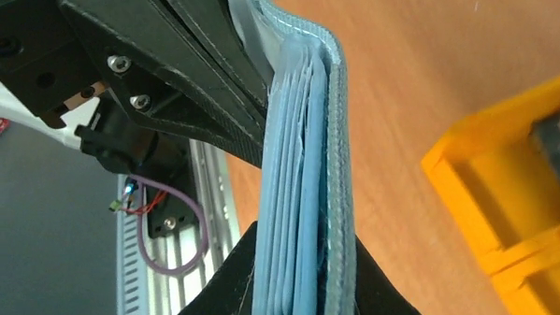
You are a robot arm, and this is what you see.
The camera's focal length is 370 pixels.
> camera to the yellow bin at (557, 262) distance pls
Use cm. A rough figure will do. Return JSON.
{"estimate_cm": 27}
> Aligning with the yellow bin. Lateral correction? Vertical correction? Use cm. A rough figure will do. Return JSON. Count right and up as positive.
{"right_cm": 19, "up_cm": -15}
